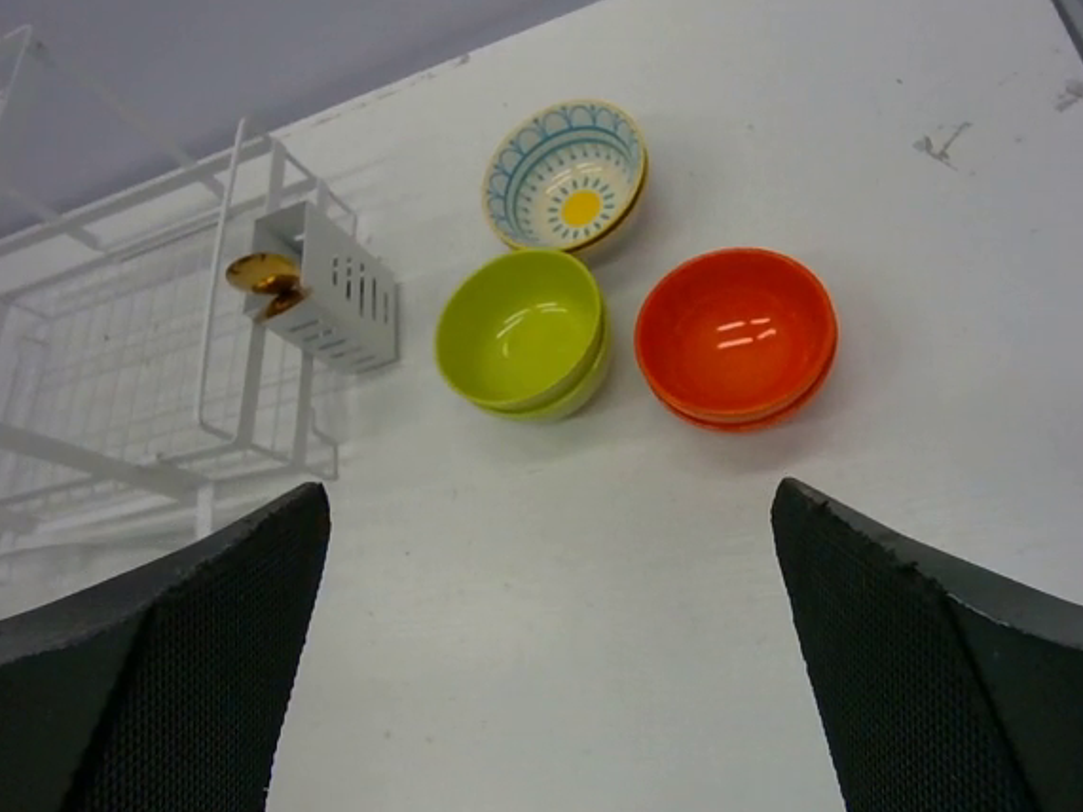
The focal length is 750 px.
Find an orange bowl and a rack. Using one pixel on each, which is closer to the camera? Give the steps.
Orange bowl: pixel (738, 327), depth: about 46.4 cm
Rack: pixel (118, 408), depth: about 69.8 cm
Comparison: 46.4 < 69.8
Closer to the camera: orange bowl
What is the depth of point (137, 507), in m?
0.621
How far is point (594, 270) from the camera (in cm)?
55.5
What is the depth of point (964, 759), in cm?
7.9
